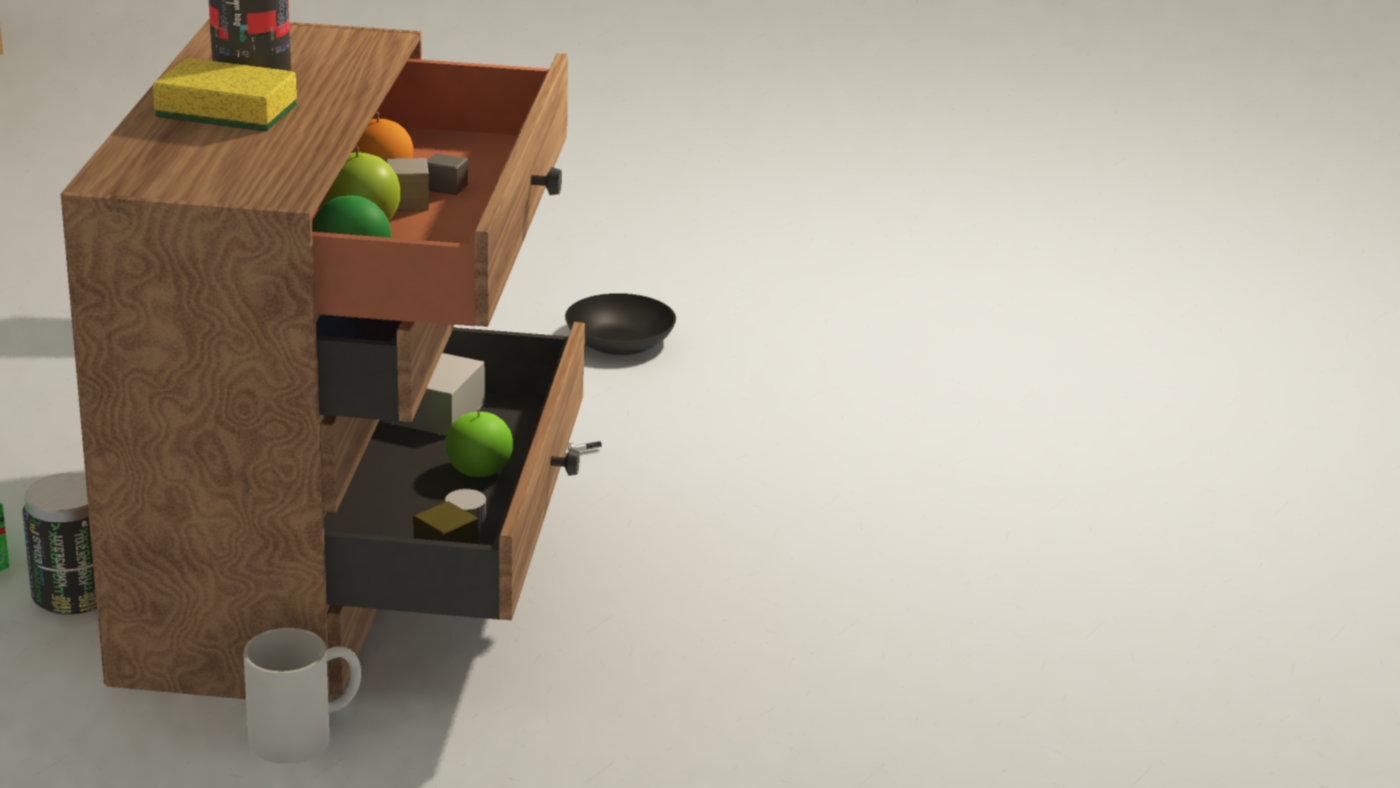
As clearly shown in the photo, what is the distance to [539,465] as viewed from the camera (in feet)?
8.118

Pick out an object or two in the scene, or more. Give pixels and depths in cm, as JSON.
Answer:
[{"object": "block", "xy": [447, 173], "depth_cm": 247.7}, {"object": "bowl", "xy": [622, 322], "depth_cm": 317.9}]

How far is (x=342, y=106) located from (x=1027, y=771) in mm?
907

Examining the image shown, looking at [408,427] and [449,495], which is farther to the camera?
[408,427]

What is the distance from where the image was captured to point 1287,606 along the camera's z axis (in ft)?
8.706

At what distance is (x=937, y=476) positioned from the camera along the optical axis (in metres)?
2.874

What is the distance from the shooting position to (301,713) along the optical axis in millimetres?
2326

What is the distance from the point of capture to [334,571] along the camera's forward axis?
237.2 centimetres

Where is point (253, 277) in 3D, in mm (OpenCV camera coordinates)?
(-393, -103, 2224)

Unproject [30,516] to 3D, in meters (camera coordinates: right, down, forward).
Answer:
(-0.667, 0.122, 2.517)

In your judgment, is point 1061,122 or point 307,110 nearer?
point 307,110

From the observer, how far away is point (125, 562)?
7.801 feet

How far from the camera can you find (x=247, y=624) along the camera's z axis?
7.859 feet

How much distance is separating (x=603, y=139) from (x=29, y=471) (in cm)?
120.1

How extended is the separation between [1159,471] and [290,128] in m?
1.112

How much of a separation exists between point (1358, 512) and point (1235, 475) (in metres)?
0.146

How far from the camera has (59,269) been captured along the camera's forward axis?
3.276m

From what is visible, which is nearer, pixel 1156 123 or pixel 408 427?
pixel 408 427
